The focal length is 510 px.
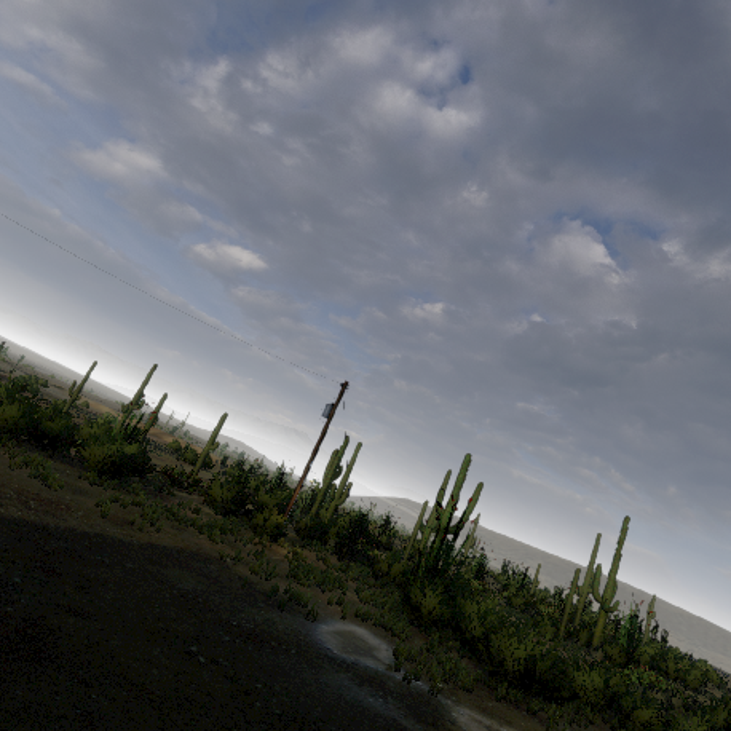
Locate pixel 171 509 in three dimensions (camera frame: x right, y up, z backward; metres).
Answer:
(-7.13, -5.38, -20.21)

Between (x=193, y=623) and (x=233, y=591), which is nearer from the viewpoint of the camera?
(x=193, y=623)

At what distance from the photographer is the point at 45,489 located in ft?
52.1

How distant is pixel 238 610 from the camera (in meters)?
12.1

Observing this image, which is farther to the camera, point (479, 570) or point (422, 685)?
point (479, 570)

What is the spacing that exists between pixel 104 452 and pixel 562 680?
18.0m

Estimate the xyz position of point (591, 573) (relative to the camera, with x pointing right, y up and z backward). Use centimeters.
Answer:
(2621, -2391, -5799)

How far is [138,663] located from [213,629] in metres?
2.73

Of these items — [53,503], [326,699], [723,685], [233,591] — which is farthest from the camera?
[723,685]

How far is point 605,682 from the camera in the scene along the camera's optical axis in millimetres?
18077

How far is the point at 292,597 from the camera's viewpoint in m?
15.0

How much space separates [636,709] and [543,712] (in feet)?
15.6

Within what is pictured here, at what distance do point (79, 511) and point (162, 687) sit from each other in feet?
31.0

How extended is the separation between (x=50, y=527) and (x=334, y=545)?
1808cm

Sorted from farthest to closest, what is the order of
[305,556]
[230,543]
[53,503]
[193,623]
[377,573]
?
[377,573] → [305,556] → [230,543] → [53,503] → [193,623]

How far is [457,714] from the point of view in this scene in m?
11.5

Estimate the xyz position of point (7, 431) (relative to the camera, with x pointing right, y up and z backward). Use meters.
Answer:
(-12.40, -2.27, -19.23)

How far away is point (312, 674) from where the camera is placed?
10.0 m

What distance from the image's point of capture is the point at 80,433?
3244 cm

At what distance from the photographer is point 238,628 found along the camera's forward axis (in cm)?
1075

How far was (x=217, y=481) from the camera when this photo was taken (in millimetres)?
24593

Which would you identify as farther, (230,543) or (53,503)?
(230,543)

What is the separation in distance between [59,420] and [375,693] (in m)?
17.6
